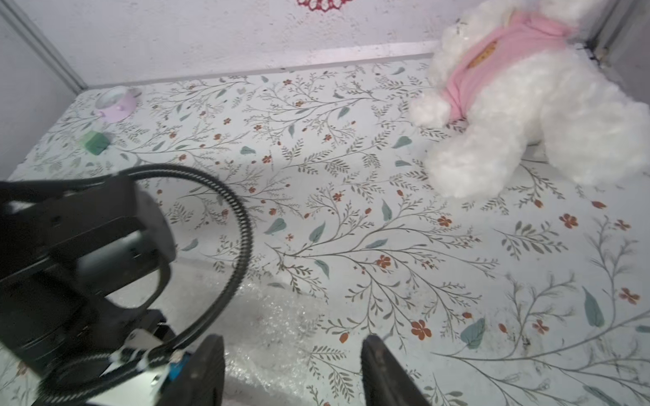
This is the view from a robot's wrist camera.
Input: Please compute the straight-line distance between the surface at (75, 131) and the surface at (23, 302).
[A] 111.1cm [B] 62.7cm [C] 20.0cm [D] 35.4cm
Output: B
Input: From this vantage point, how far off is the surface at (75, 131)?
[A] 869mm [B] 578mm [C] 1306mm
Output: B
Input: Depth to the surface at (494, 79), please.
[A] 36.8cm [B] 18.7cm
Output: A
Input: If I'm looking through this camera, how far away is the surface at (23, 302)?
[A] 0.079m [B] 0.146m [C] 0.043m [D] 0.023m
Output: B
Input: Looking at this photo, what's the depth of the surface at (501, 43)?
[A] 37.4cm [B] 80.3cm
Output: A
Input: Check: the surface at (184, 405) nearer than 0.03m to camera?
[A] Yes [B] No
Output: B
